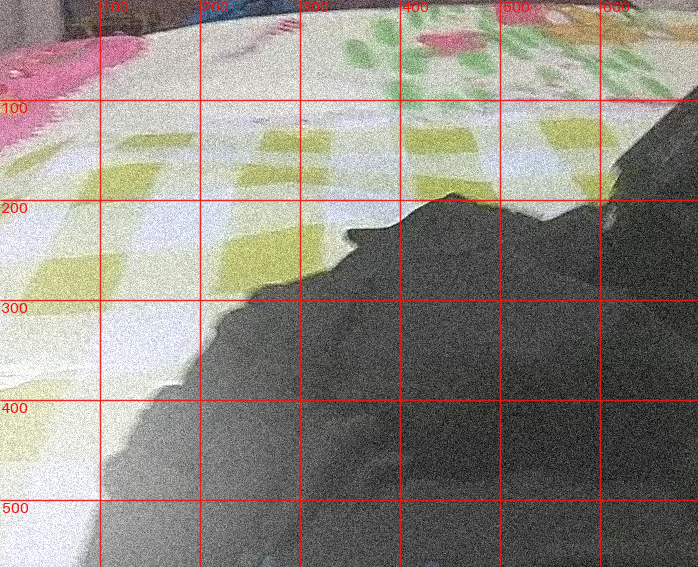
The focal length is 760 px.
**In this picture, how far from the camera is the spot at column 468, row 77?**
778 mm

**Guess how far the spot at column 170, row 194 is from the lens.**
475 mm

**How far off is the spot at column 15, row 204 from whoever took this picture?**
501 mm

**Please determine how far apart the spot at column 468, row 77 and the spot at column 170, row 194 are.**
418 mm

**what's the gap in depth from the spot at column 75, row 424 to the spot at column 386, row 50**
662 mm

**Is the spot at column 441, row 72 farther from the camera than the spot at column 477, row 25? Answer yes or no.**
no

